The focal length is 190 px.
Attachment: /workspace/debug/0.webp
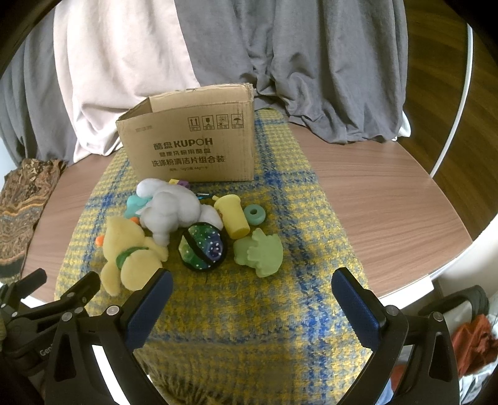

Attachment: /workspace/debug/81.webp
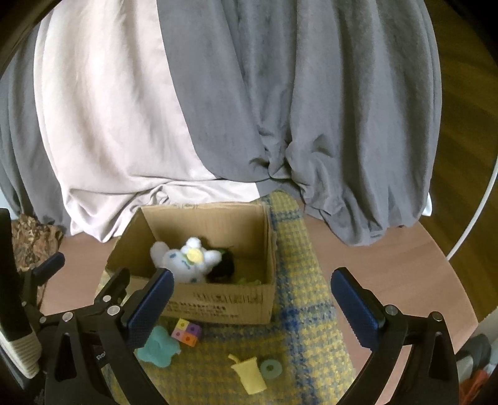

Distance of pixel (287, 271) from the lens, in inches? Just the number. 14.7
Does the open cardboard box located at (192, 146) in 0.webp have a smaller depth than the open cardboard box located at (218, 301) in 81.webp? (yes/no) No
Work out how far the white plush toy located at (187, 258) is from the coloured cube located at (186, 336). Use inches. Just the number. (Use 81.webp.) 5.3
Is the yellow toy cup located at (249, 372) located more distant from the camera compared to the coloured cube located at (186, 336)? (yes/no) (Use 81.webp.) No
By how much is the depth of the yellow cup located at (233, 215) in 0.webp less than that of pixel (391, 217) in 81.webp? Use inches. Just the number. 6.4
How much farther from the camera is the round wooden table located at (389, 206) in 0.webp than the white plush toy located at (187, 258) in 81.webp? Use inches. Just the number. 1.6
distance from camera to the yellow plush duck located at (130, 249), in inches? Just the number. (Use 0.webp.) 8.2
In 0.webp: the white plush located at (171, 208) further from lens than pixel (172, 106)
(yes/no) No
